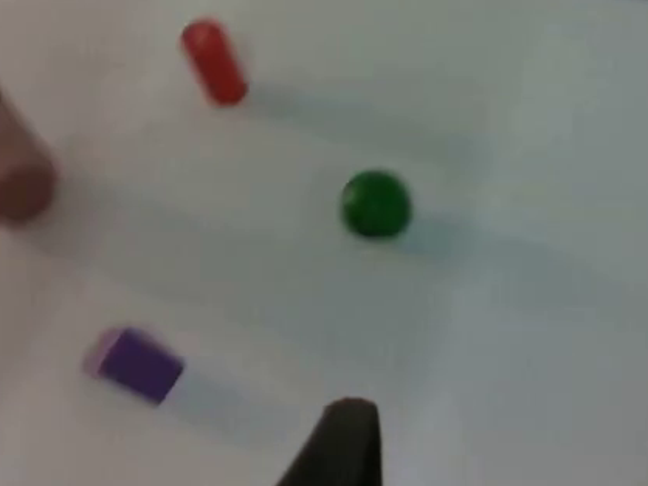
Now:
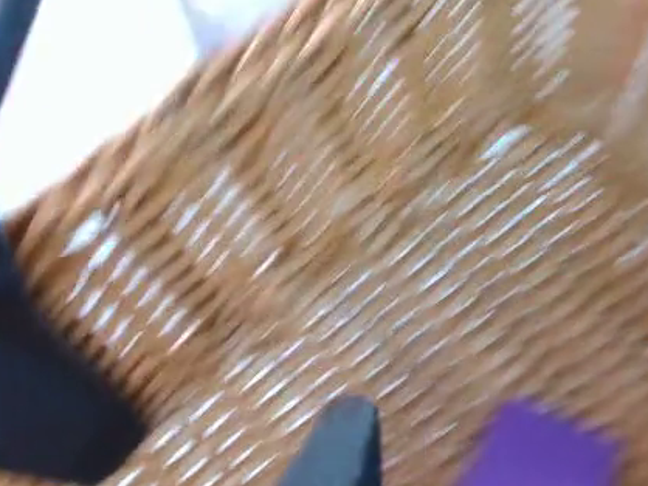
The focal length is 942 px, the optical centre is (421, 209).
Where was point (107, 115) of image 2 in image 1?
out of view
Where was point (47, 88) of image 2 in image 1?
out of view
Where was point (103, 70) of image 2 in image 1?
out of view
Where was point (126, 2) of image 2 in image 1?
out of view
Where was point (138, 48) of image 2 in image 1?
out of view
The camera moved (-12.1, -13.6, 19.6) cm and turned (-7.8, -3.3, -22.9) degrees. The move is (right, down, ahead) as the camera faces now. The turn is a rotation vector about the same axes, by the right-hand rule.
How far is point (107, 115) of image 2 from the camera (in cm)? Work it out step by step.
Same point in image 1: out of view, so can't triangulate
Depth by eye: about 43.0 cm
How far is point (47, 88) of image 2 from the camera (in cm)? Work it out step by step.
Same point in image 1: out of view, so can't triangulate
Depth by eye: about 43.4 cm
